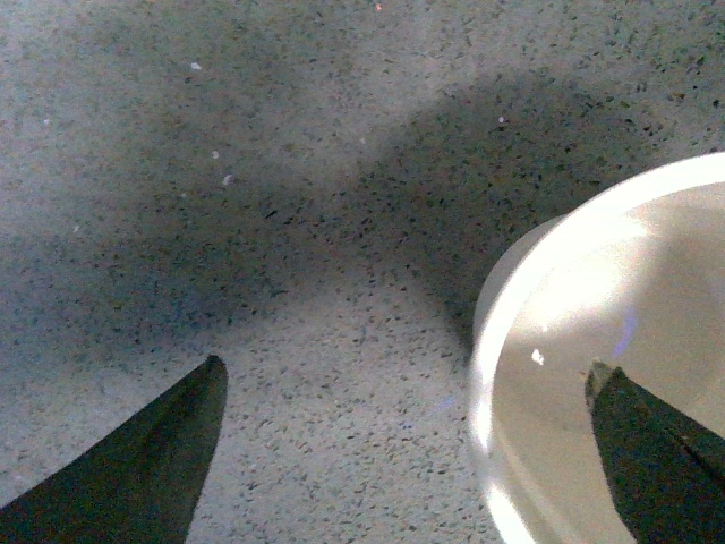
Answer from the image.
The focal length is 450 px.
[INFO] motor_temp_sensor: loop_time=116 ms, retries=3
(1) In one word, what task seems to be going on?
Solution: Grasping
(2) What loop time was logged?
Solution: The logged loop time was 116 ms.
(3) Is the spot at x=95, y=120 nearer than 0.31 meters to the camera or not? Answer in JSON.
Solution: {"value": true}
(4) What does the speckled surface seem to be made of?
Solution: It looks like stone or a stone-like composite.
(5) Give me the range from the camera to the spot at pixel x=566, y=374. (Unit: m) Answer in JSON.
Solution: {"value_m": 0.163}
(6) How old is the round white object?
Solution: I can't tell its age from the photo.
